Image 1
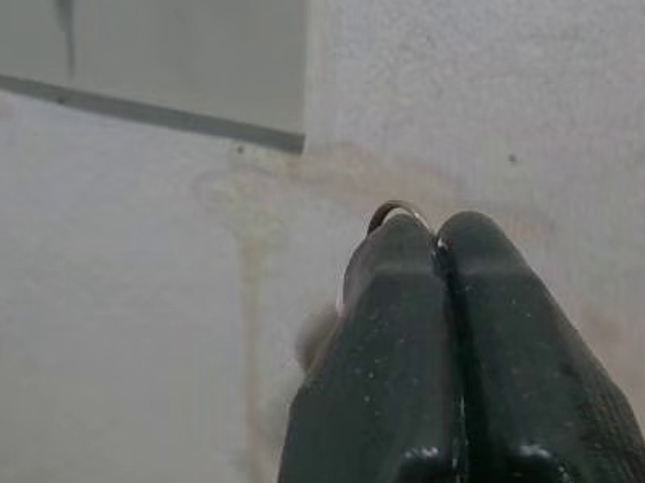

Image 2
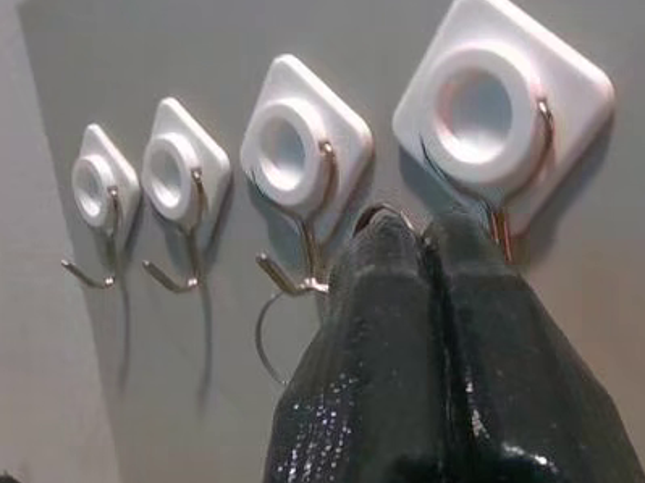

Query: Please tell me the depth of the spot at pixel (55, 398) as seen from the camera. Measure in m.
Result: approx. 0.350 m
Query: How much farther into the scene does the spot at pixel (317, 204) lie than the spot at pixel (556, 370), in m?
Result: approx. 0.113 m
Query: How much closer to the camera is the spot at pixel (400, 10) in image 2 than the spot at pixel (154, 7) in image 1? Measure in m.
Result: 0.145 m
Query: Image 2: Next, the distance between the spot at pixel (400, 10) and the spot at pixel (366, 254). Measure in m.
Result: approx. 0.090 m
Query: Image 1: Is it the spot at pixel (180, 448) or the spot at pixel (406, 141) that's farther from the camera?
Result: the spot at pixel (180, 448)
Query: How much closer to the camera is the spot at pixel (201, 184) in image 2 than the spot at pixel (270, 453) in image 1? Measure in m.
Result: 0.176 m
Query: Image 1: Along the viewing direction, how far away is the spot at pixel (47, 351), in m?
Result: approx. 0.442 m
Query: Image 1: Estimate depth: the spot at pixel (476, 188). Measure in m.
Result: approx. 0.270 m
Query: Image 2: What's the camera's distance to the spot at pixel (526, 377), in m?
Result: approx. 0.063 m
